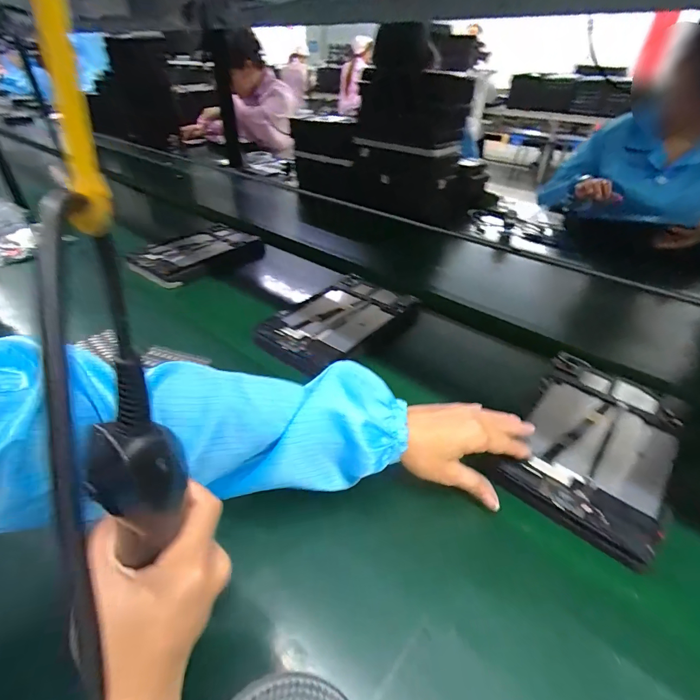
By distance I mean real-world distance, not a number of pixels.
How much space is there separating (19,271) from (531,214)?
1.229 meters

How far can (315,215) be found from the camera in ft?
3.967

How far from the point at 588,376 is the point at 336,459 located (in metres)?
0.371

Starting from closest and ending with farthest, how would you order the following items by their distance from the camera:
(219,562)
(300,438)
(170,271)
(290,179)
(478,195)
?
(219,562), (300,438), (170,271), (478,195), (290,179)

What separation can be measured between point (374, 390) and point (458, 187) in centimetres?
92.6

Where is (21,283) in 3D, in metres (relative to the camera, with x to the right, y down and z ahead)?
(-0.670, -0.136, 0.785)

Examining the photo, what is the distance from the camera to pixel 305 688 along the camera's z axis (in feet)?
0.874

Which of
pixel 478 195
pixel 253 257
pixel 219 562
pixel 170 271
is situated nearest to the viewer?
pixel 219 562

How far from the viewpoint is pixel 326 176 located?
120.8 cm

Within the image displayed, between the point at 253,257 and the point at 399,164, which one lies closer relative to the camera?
the point at 253,257

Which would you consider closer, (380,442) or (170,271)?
(380,442)

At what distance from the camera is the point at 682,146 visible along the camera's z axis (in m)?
1.007

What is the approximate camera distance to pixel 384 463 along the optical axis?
337 mm

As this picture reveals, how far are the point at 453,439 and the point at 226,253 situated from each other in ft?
2.138

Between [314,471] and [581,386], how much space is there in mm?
361

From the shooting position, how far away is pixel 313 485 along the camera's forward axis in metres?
0.342

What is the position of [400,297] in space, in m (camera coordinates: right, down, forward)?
(0.084, -0.089, 0.649)

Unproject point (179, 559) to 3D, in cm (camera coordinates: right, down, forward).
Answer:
(-9.3, 11.4, 20.9)

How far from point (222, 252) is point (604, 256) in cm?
86.8

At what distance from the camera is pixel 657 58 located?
88.2 centimetres

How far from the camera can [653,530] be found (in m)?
0.334

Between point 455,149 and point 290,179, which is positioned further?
point 290,179

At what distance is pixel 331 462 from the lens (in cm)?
33.2
